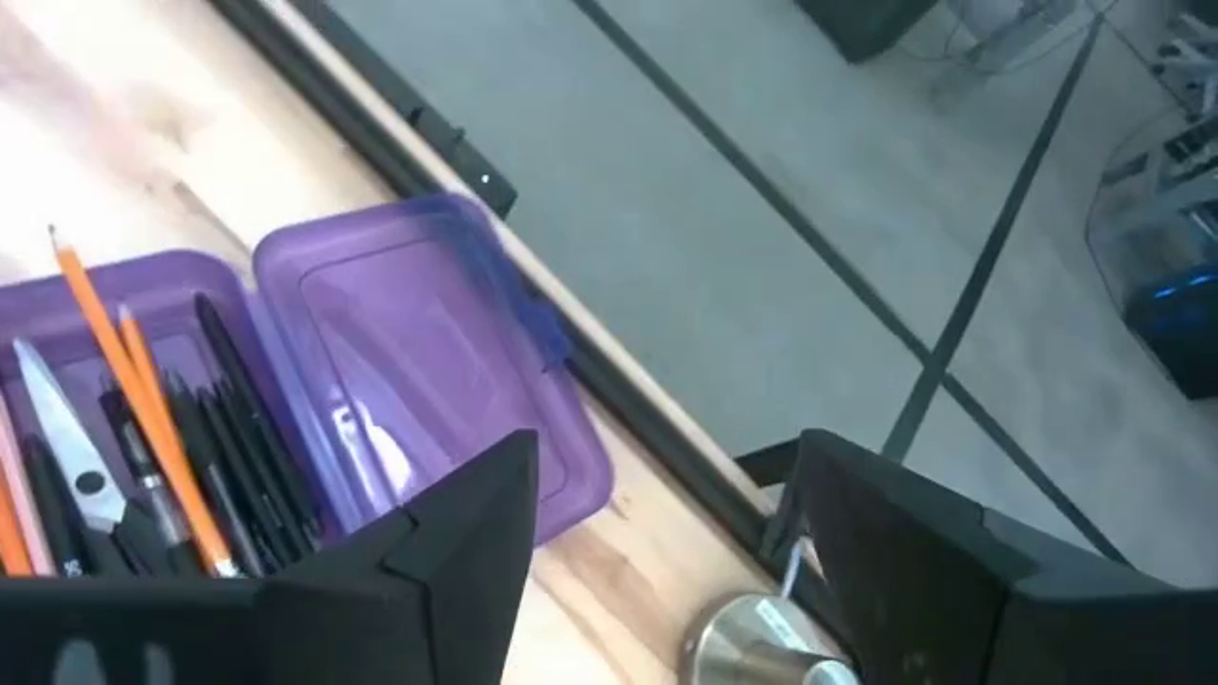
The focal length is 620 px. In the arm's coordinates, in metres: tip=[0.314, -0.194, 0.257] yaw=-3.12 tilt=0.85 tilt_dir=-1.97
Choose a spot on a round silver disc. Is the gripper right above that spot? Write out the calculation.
Round silver disc: at (766, 645)
Where the gripper would land: (425, 552)
Gap right in the picture ≈ 0.204 m
Gap up in the picture ≈ -0.049 m
Picture right, in the arm's axes = (cos(yaw), sin(yaw)) = (cos(-3.12), sin(-3.12)) = (-1.000, -0.022)
Picture up, in the arm's axes = (-sin(yaw), cos(yaw)) = (0.022, -1.000)
Move = gap right × picture right + gap up × picture up = 0.204 × (-1.000, -0.022) + (-0.049) × (0.022, -1.000) = (-0.205, 0.045) m
New position = tip + move = (0.314, -0.194) + (-0.205, 0.045) = (0.109, -0.149) m
Length of the move = √((-0.205)² + 0.045²) = 0.210 m
Lined up (within 0.02 m)? 0.210 ≥ 0.02, so no
